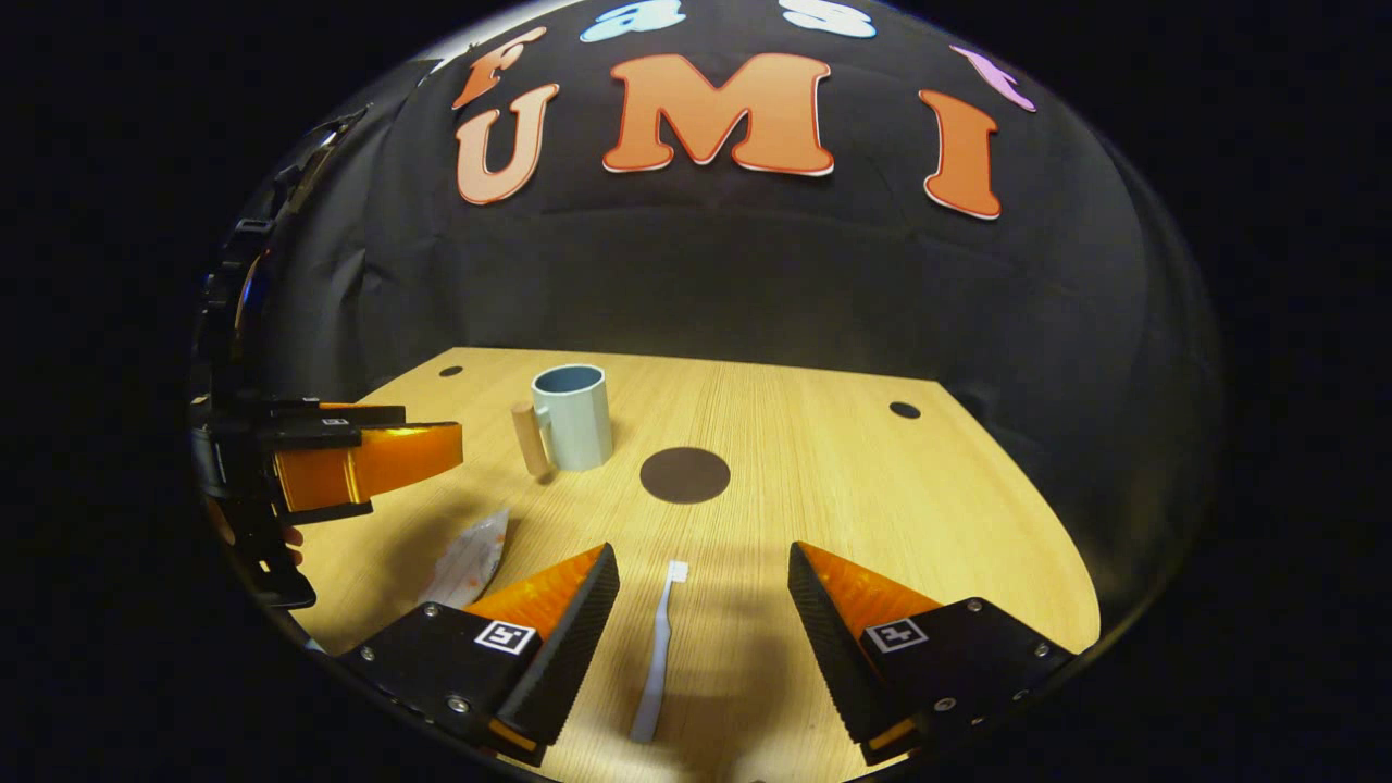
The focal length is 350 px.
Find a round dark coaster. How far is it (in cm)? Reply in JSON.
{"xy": [684, 474], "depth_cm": 33.6}
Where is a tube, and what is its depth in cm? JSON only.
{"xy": [468, 559], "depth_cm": 19.9}
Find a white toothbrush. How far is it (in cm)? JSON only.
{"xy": [658, 650], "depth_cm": 16.4}
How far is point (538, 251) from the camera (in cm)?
55.0
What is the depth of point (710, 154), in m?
0.400
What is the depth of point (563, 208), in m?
0.494
